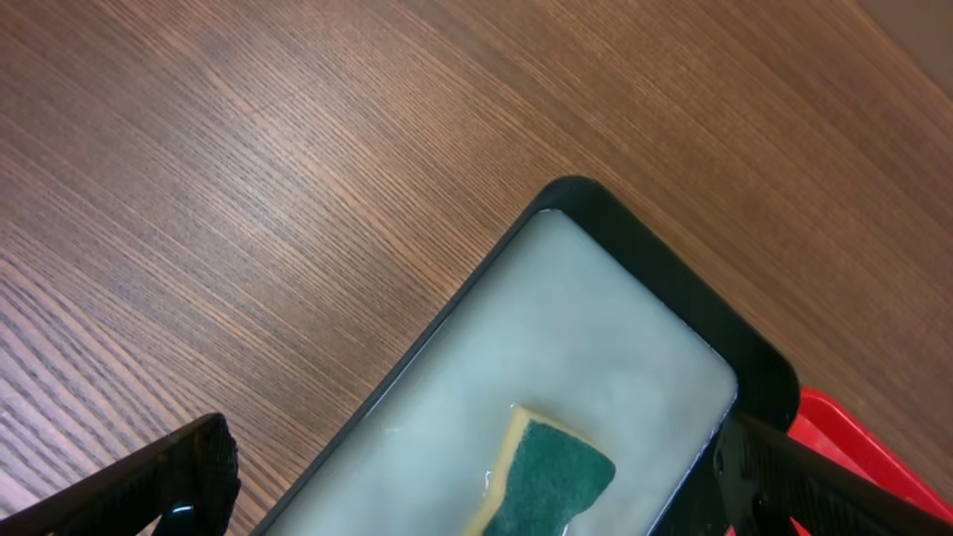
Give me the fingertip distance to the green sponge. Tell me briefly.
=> 0.165 metres from the fingertips.
